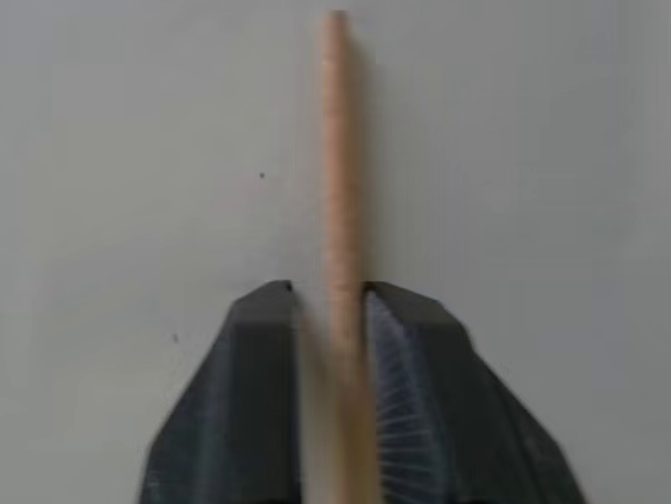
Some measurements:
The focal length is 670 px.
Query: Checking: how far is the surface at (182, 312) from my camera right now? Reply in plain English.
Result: 10.7 centimeters from the camera.
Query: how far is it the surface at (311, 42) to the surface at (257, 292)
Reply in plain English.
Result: approx 4.2 centimeters
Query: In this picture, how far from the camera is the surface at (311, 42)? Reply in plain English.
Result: The camera is 10.9 centimeters from the surface at (311, 42).
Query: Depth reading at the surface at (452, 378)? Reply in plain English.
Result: Roughly 7.2 centimeters from the viewpoint.
